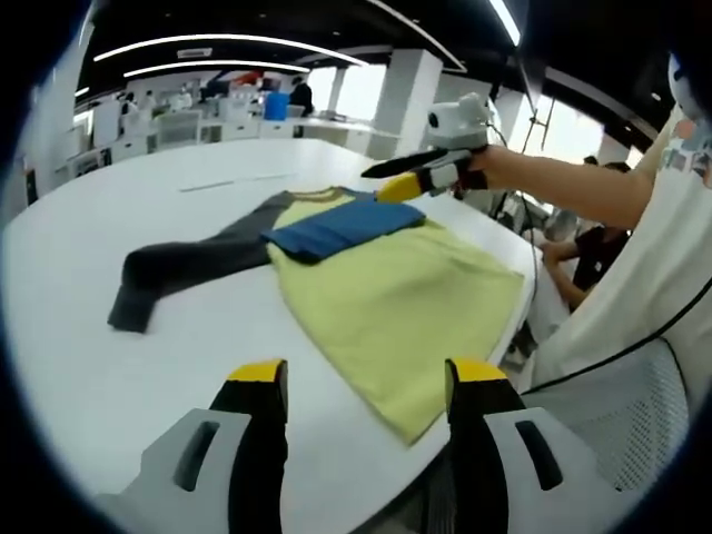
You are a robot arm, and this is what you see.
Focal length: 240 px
The estimated depth of point column 471, row 248 from the camera is 40.9 centimetres.
Depth-wise, of point column 188, row 408 and point column 249, row 213, the nearer is point column 188, row 408.
Measured from the camera, the closer of point column 382, row 221 and point column 288, row 125 is point column 382, row 221.
Going straight from point column 533, row 146 to point column 249, row 213 covers 399.4 centimetres.
In this image, the depth of point column 533, row 146 is roughly 261.3 centimetres.
The 3D distance between point column 188, row 408 and point column 481, row 306 comes to 33.0 centimetres.
The depth of point column 481, row 306 is 27.9 centimetres.
